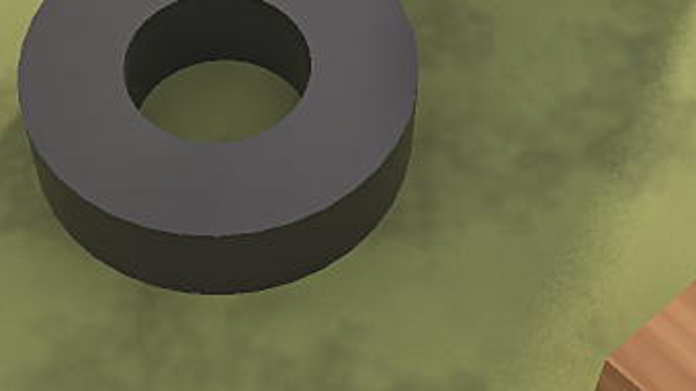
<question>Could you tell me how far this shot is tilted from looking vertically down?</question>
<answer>33 deg</answer>
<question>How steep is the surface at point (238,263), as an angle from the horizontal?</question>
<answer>90 deg</answer>
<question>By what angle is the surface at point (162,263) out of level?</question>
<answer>90 deg</answer>
